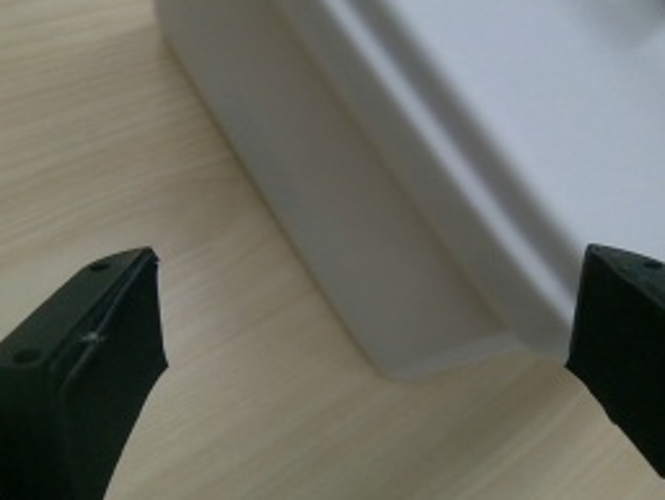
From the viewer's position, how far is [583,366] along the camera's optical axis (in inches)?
3.76

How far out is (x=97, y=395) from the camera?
2.89 inches

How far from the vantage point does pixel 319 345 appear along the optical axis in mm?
242

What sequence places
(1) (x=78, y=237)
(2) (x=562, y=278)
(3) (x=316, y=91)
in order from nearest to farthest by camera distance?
(2) (x=562, y=278)
(3) (x=316, y=91)
(1) (x=78, y=237)

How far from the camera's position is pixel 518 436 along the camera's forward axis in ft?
0.839

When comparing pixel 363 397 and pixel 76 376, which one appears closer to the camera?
pixel 76 376

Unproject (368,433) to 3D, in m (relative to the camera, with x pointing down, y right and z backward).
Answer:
(0.077, 0.015, -0.235)

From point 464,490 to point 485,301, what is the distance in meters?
0.124

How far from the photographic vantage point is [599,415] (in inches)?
10.74

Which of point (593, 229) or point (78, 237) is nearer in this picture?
point (593, 229)

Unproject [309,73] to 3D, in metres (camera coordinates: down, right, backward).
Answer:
(-0.056, -0.007, -0.177)

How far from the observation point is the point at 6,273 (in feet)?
0.700

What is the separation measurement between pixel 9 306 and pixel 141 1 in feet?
0.533

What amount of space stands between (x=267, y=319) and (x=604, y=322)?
0.166 metres

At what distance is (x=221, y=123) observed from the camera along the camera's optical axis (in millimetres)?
253

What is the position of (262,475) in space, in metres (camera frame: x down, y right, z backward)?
(0.087, -0.027, -0.217)

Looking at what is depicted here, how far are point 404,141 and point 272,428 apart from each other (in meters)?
0.134

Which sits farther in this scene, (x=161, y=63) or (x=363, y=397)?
(x=161, y=63)

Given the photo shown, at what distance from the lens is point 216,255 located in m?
0.241

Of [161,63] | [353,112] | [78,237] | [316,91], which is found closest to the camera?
[353,112]

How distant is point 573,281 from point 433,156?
4.4cm

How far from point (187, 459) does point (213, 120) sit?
150mm

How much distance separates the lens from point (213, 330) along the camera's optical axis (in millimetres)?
230
